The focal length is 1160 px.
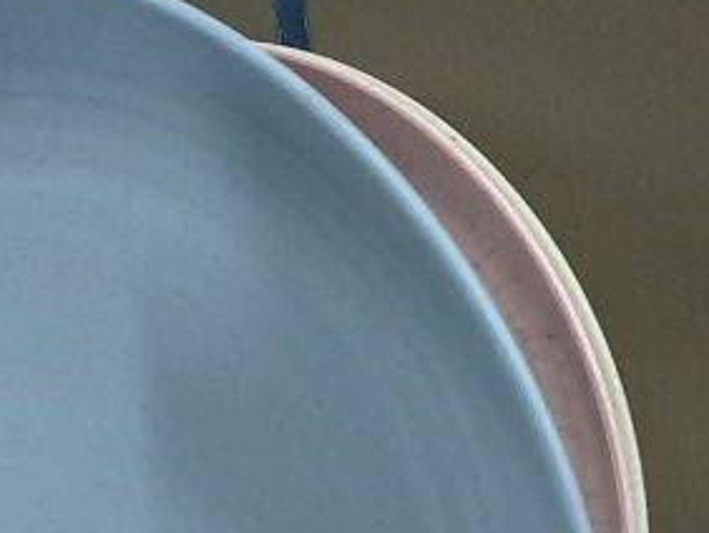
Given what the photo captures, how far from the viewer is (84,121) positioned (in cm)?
19.0

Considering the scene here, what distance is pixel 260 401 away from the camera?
0.192 m

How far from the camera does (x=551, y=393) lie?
25.9cm

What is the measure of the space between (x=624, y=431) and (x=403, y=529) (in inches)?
3.08

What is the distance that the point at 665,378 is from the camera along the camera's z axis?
10.60 inches

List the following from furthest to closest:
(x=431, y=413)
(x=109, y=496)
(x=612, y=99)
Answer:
(x=612, y=99), (x=109, y=496), (x=431, y=413)

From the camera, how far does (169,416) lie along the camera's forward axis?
0.198 meters

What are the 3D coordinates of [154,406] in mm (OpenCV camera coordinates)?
(-32, 22, 199)

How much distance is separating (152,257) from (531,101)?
0.402ft

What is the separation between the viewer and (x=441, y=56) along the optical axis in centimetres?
29.4

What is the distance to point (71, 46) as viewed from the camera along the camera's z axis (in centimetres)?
18.4

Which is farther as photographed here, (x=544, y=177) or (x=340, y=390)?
(x=544, y=177)

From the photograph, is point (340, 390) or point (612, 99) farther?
point (612, 99)

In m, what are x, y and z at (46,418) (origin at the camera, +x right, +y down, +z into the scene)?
(-0.050, 0.025, 0.205)

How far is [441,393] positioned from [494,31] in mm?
136

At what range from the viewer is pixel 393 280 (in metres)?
0.175

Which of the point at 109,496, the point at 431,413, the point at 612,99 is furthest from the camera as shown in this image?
the point at 612,99

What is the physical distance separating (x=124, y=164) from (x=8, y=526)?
0.065m

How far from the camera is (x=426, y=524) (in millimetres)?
183

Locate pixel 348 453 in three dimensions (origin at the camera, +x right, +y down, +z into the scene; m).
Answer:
(-0.001, 0.029, 0.188)

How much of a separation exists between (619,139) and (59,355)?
138mm
